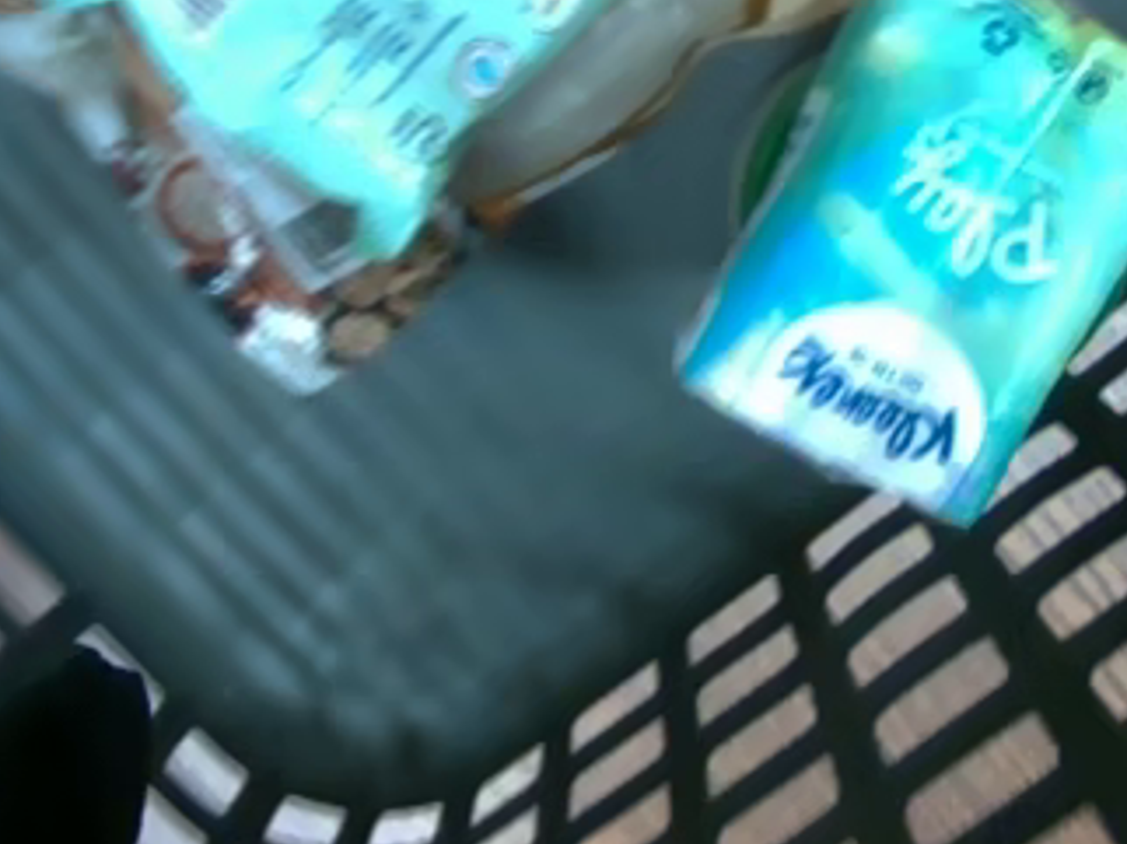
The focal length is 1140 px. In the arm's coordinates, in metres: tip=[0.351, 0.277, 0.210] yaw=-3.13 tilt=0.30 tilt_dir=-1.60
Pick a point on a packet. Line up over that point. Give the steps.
Packet: at (971, 187)
Spot straight below the gripper: (661, 323)
Error right in the picture: about 0.043 m
Error up in the picture: about 0.040 m
Picture right, in the arm's axes = (cos(yaw), sin(yaw)) = (cos(-3.13), sin(-3.13)) = (-1.000, -0.012)
Picture up, in the arm's axes = (-sin(yaw), cos(yaw)) = (0.012, -1.000)
Move = error right * picture right + error up * picture up = 0.043 * (-1.000, -0.012) + 0.040 * (0.012, -1.000) = (-0.043, -0.041) m
New position = tip + move = (0.351, 0.277) + (-0.043, -0.041) = (0.308, 0.236) m
Length of the move = sqrt((-0.043)^2 + (-0.041)^2) = 0.059 m
Lined up already (within 0.02 m)? 0.059 >= 0.02, so no
